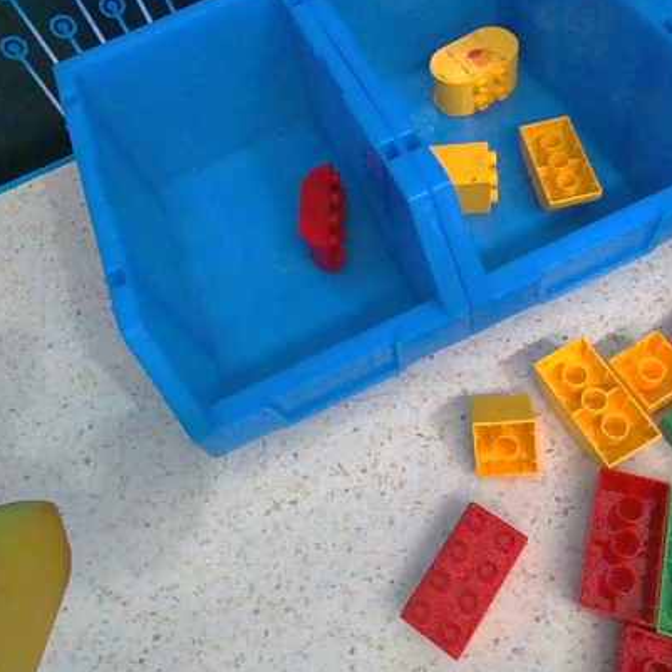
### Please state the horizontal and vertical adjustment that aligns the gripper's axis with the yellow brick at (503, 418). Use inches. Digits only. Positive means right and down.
2.5, 5.0

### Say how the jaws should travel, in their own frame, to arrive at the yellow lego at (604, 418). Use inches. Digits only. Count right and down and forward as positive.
4.5, 5.1, 8.0

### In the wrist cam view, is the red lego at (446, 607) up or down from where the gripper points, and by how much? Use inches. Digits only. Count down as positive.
7.4

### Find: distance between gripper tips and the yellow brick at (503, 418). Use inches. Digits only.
9.5

